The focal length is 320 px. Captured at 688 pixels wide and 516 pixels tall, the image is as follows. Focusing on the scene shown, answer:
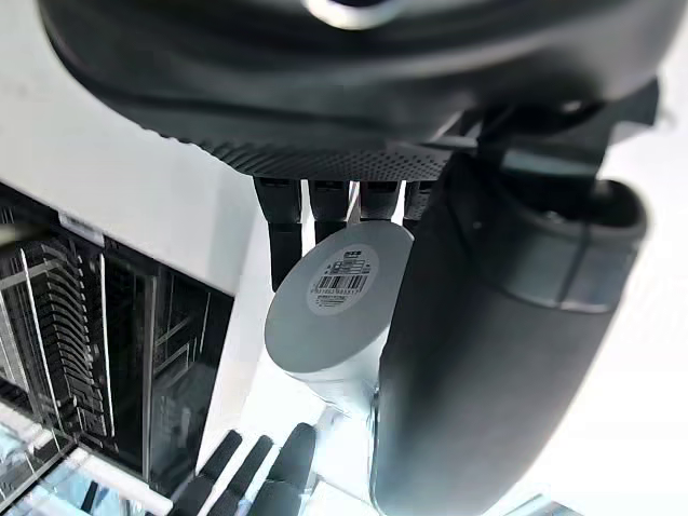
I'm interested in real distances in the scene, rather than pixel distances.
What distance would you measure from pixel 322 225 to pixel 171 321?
313 millimetres

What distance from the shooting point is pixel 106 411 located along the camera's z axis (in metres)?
0.558

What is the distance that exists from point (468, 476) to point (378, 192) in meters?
0.102

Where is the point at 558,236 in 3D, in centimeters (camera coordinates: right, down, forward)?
(2.7, -0.3, 4.0)

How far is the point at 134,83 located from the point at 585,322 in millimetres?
72

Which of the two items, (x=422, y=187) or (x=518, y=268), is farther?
(x=422, y=187)

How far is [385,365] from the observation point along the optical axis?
74mm

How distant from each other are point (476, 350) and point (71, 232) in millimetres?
463

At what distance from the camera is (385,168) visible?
3.71 inches

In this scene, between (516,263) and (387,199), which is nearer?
(516,263)

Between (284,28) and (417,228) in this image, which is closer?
(284,28)

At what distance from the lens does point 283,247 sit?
0.489ft

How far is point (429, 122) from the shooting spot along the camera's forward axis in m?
0.050

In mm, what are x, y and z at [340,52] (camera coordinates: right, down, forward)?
(0, -25, 40)

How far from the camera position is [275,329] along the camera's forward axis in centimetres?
12.4

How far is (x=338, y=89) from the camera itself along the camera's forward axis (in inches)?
1.76

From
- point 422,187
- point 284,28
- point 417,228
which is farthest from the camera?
point 422,187

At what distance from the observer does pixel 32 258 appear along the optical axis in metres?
0.422

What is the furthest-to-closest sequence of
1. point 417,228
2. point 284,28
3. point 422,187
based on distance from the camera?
point 422,187 → point 417,228 → point 284,28

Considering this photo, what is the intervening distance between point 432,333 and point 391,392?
0.021 metres

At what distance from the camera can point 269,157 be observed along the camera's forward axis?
8.8cm

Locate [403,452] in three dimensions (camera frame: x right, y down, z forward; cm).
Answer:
(1.2, 3.9, 6.2)

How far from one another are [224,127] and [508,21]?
4.2cm
